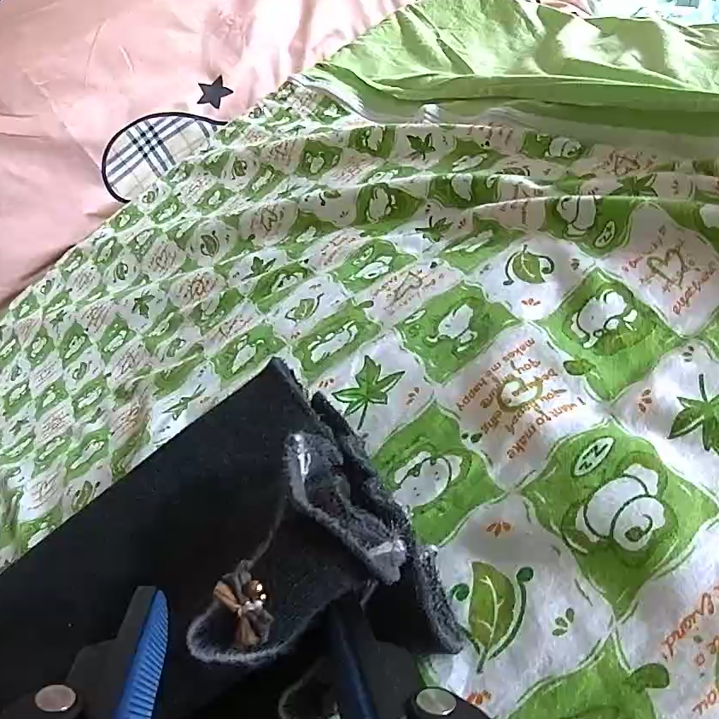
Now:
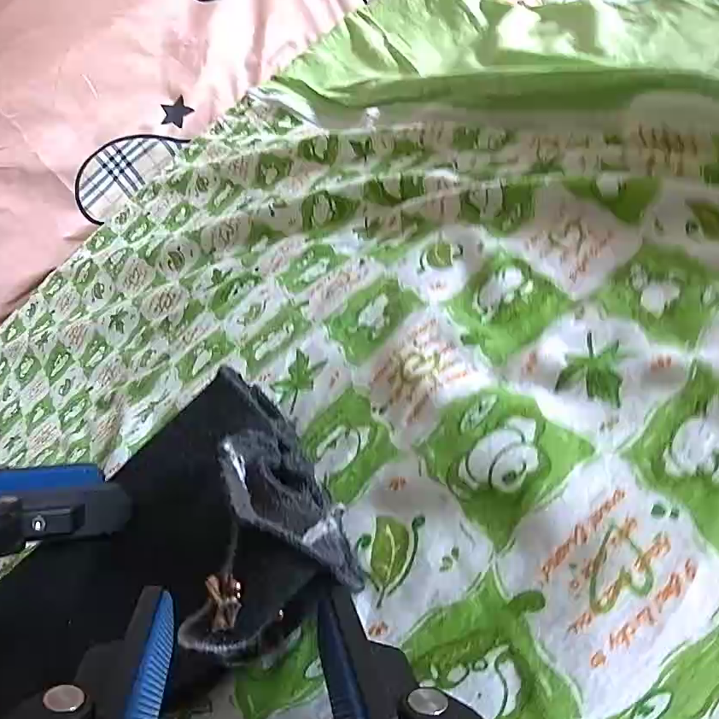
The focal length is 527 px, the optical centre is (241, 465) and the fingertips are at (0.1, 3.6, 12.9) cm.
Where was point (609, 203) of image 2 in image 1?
[711, 235]
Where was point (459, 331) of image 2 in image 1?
[562, 357]
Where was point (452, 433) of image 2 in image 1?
[565, 476]
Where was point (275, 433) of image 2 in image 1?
[334, 439]
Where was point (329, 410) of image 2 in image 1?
[408, 430]
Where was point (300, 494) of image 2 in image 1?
[369, 515]
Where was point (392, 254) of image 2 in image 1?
[469, 259]
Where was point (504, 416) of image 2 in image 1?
[623, 462]
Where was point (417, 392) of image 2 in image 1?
[521, 423]
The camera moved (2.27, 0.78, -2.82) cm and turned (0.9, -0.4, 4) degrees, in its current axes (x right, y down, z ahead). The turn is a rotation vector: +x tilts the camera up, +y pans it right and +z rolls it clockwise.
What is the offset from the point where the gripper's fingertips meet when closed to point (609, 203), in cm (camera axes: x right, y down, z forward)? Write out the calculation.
Match in image 1: (711, 235)
Lens distortion: too large to triangulate
Depth by eye: about 14.3 cm
Right of the camera: about 13.8 cm
Down from the camera: about -9.8 cm
From the fingertips = (right, down, depth) - fingertips = (13.8, -9.8, 14.3) - (0.1, 3.6, 12.9) = (13.7, -13.4, 1.4) cm
Between the fingers? no
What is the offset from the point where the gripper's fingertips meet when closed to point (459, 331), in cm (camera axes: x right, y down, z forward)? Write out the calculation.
Match in image 1: (562, 357)
Lens distortion: too large to triangulate
Depth by eye: about 16.7 cm
Right of the camera: about 7.6 cm
Down from the camera: about -4.6 cm
From the fingertips = (right, down, depth) - fingertips = (7.6, -4.6, 16.7) - (0.1, 3.6, 12.9) = (7.5, -8.2, 3.8) cm
Between the fingers? no
